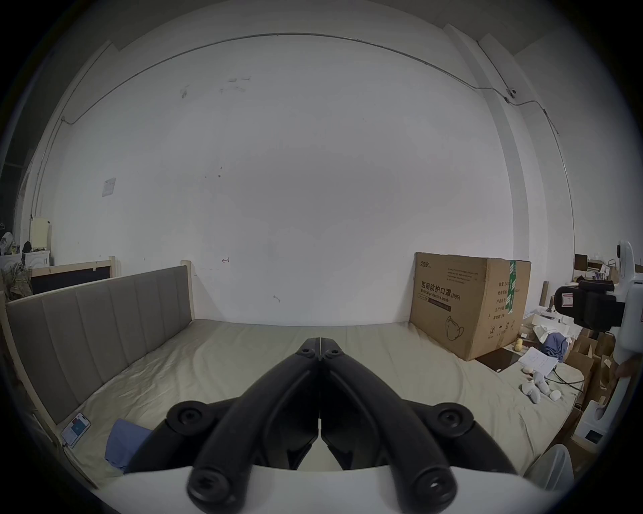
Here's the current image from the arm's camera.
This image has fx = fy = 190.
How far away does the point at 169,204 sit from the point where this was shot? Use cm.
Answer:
~102.7 cm
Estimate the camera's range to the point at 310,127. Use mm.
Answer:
~1103 mm
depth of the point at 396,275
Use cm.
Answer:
~122.6 cm
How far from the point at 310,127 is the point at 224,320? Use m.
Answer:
~1.425 m
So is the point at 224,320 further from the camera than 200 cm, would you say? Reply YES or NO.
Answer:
NO
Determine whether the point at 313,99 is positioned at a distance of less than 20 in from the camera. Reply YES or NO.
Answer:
NO
